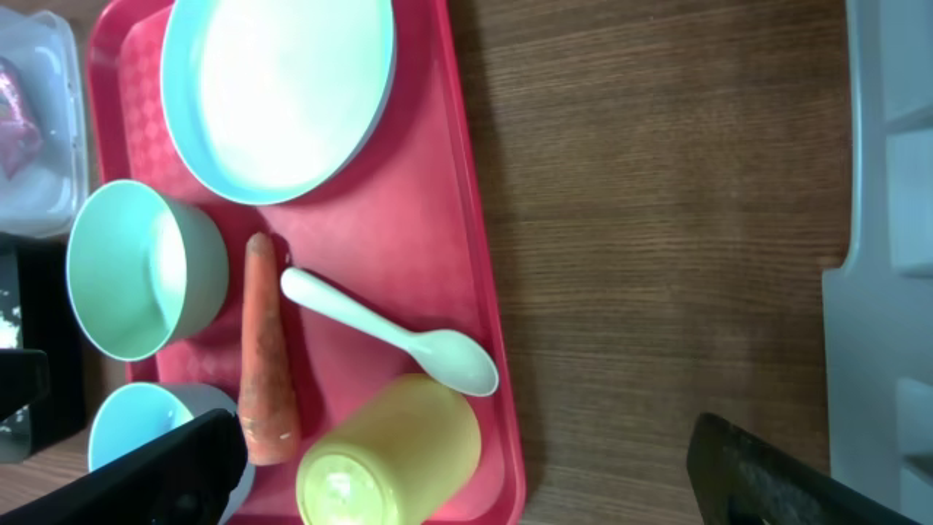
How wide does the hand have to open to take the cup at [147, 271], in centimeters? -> It measures about 11.7 cm.
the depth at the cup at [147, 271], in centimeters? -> It's roughly 35.9 cm from the lens.
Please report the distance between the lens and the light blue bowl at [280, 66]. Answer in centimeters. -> About 31.5 cm from the camera.
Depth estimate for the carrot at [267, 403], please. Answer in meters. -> Around 0.288 m.
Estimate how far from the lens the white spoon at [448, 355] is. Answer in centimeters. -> Its depth is about 26.3 cm.
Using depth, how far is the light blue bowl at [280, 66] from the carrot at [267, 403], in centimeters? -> Straight line: 21.9 cm.
